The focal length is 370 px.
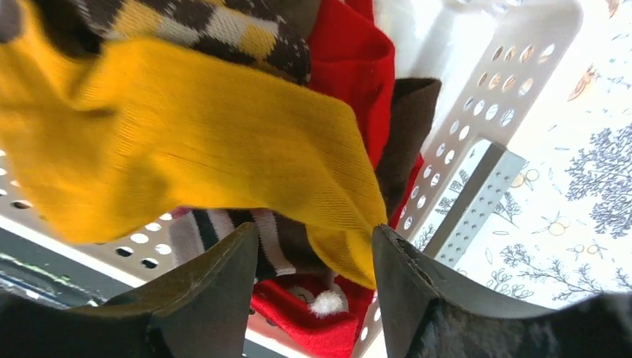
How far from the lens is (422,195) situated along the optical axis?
213mm

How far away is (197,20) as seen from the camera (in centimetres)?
13.2

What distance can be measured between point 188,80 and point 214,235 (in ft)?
0.312

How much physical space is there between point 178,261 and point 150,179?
0.261 feet

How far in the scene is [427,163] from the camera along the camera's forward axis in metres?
0.225

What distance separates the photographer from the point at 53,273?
0.959ft

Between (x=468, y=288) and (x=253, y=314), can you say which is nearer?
(x=468, y=288)

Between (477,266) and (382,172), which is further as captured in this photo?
(477,266)

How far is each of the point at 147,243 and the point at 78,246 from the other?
0.035m

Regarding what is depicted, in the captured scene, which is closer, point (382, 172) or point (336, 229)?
point (336, 229)

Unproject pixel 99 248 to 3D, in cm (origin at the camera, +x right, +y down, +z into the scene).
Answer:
(-11.5, 3.7, 19.6)

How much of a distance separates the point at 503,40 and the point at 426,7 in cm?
4.7

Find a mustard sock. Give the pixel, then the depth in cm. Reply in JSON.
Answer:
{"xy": [189, 156], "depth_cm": 13.5}

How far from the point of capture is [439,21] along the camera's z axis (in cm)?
21.8

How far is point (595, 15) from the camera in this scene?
0.139m

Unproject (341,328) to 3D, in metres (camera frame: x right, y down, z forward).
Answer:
(0.012, 0.074, 0.182)

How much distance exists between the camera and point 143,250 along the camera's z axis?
0.685ft

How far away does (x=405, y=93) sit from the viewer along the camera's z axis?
0.581 ft
